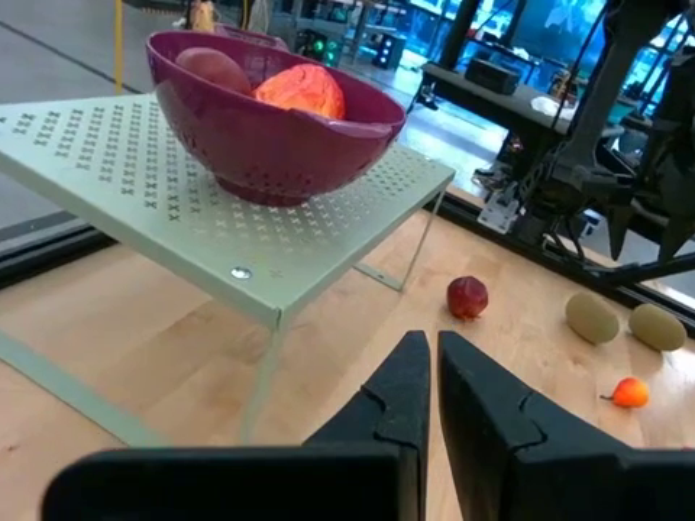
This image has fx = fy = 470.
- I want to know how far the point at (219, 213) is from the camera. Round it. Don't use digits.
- twenty-seven centimetres
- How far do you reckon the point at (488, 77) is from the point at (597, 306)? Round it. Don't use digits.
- eighty-two centimetres
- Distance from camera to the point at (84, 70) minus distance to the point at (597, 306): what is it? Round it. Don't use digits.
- two hundred sixty-five centimetres
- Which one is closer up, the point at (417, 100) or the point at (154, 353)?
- the point at (154, 353)
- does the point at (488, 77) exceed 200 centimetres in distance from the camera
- no
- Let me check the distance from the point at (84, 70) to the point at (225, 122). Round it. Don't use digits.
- three hundred sixty-three centimetres
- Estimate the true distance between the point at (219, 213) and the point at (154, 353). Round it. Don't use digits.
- sixteen centimetres
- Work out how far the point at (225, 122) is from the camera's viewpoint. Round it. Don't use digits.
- twenty-three centimetres
